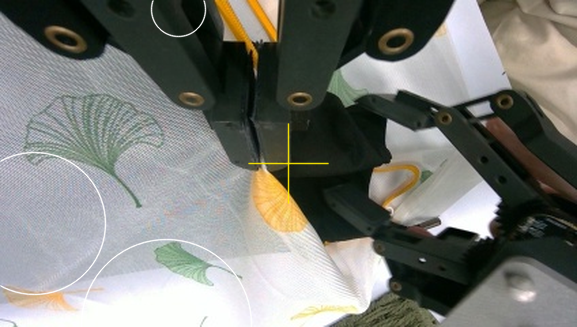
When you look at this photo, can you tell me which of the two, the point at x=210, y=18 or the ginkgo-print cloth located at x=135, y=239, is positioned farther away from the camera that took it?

the ginkgo-print cloth located at x=135, y=239

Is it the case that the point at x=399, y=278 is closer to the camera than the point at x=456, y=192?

yep

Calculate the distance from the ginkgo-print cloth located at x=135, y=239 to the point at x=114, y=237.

about 1.4 centimetres

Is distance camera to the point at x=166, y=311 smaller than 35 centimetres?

yep

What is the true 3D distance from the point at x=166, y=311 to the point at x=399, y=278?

about 19.2 centimetres

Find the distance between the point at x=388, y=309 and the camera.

about 26.3 centimetres

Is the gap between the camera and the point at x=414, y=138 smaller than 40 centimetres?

yep

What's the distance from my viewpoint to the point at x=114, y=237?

about 21.3 centimetres

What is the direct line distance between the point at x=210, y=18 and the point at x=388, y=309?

about 27.7 centimetres

